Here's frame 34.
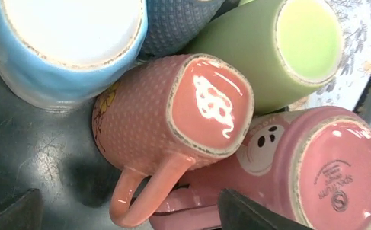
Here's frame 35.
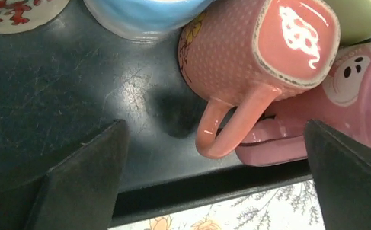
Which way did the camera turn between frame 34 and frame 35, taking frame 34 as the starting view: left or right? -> Left
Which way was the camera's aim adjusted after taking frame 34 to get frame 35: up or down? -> Down
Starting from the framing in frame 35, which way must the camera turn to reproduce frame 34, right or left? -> Right
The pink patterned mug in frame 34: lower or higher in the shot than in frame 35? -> Lower
